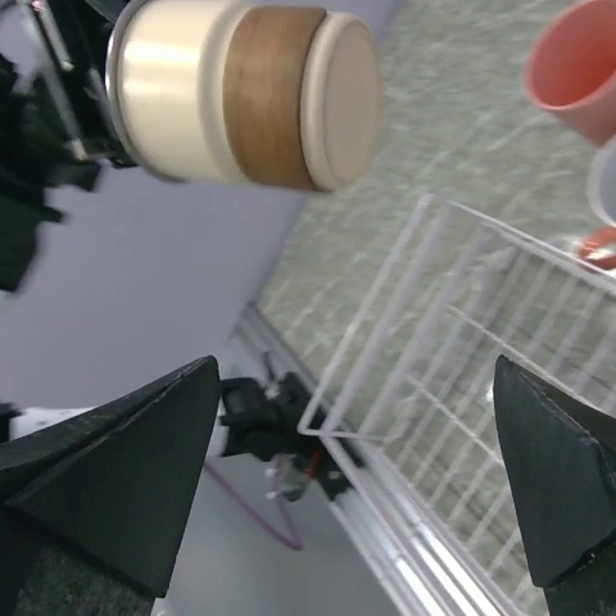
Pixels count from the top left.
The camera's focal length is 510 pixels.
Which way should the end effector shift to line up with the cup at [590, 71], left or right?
Right!

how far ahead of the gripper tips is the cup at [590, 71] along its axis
I'd say 12.9 inches.

